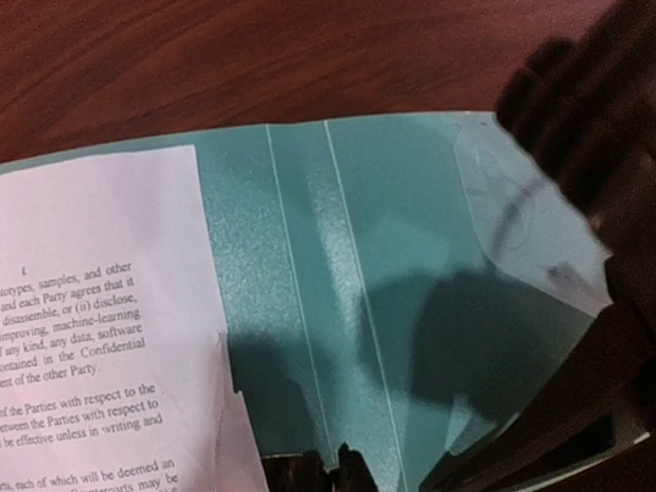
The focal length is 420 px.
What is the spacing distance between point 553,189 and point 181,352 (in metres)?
0.154

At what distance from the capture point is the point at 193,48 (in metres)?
0.139

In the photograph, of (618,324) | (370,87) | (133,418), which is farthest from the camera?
(370,87)

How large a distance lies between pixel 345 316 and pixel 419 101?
8.7 cm

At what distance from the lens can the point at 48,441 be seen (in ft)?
0.307

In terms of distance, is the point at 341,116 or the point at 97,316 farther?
the point at 341,116

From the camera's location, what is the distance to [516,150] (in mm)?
157

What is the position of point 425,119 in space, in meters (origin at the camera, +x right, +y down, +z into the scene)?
(0.037, -0.048, 0.150)

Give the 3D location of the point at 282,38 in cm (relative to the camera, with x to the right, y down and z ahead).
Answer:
(-1.8, -8.1, 14.8)

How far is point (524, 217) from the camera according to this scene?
14.9 cm

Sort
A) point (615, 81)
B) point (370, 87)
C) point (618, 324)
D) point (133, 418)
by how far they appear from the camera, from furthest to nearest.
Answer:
point (370, 87) → point (133, 418) → point (618, 324) → point (615, 81)

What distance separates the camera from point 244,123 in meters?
0.134

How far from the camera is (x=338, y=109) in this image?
14.3 centimetres

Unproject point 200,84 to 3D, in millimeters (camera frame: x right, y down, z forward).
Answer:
(-45, -57, 135)

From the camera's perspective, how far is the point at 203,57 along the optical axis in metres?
0.138

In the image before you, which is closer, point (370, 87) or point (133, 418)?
point (133, 418)

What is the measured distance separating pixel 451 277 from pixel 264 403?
73mm

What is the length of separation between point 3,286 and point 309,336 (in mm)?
99

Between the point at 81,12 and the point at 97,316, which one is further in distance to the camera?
the point at 81,12

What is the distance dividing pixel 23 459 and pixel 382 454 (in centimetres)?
11.1

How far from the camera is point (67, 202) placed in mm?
114

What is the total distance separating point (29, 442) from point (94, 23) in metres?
0.154

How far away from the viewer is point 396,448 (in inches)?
4.63
